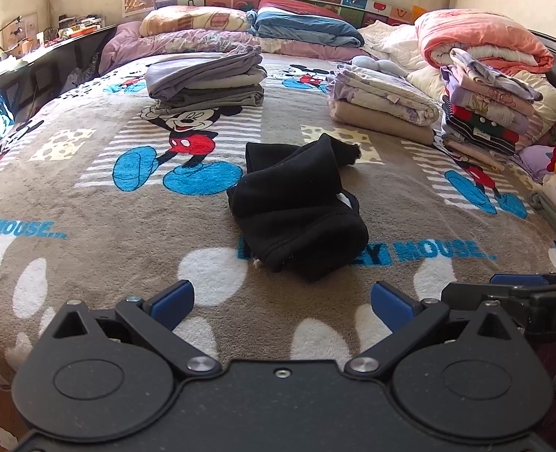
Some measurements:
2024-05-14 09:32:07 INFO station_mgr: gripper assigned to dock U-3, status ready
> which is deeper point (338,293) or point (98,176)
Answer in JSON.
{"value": "point (98,176)"}
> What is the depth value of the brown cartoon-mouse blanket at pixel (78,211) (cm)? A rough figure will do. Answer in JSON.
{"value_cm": 31}
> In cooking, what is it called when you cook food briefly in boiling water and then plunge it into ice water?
Blanching
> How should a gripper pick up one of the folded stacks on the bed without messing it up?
Support the stack from underneath and keep it level so the folded layers don't slide apart.
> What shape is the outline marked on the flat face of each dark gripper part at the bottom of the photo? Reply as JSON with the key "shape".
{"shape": "oval"}
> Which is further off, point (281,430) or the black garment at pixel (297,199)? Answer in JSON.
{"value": "black garment at pixel (297,199)"}
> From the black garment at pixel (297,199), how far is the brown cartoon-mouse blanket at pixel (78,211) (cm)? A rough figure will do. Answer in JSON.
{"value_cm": 30}
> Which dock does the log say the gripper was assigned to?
U-3
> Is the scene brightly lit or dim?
Brightly lit
